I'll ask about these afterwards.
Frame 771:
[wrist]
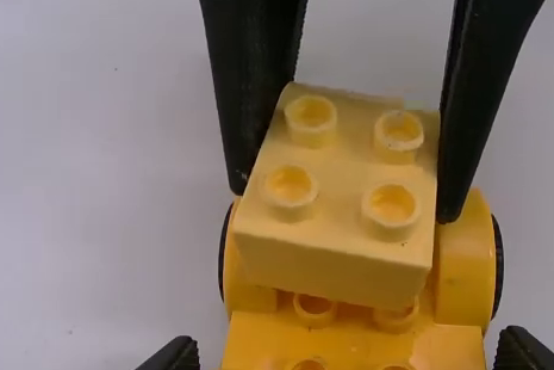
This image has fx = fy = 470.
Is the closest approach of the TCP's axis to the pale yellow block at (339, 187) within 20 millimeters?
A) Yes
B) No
B
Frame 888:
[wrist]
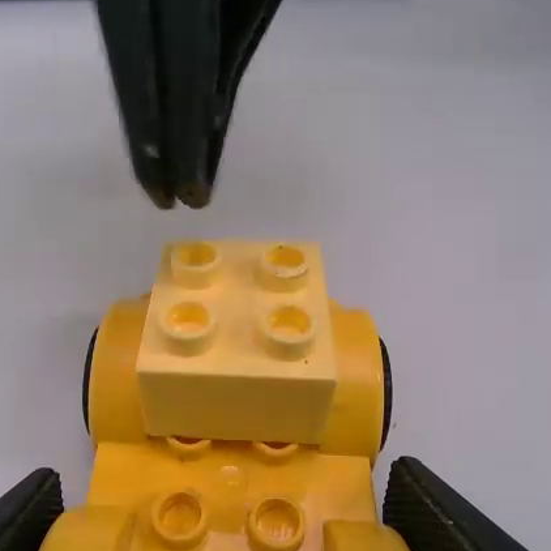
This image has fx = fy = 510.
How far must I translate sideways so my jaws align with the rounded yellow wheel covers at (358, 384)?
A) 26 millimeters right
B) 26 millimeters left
A
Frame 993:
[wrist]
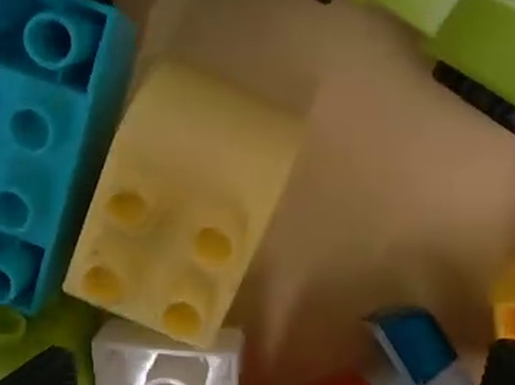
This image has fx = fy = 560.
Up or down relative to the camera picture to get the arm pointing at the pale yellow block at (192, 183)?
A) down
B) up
B
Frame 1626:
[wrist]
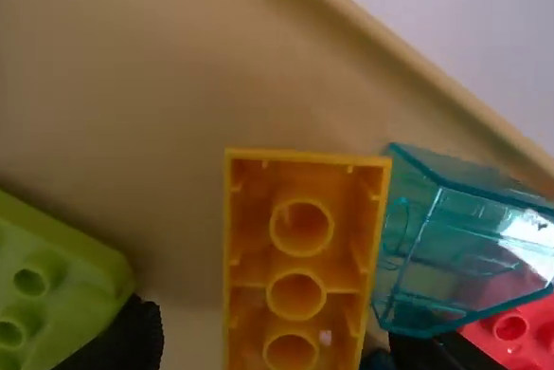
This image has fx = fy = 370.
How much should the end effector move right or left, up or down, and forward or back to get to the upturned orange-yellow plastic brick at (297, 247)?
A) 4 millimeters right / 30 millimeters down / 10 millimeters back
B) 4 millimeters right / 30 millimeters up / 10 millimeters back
B
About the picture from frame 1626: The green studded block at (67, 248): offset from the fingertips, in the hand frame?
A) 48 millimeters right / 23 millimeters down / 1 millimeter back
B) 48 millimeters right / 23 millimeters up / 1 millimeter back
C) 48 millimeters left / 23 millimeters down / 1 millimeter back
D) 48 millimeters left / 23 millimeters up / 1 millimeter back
D
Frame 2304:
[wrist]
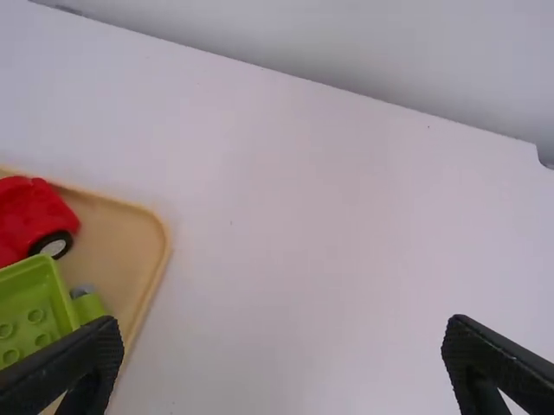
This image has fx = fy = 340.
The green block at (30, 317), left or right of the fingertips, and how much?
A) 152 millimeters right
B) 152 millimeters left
B
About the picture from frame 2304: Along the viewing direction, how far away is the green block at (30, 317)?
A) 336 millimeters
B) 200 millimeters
B
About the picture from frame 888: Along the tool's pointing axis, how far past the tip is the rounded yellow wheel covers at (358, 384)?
8 millimeters
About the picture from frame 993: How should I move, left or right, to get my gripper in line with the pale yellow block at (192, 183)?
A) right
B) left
B
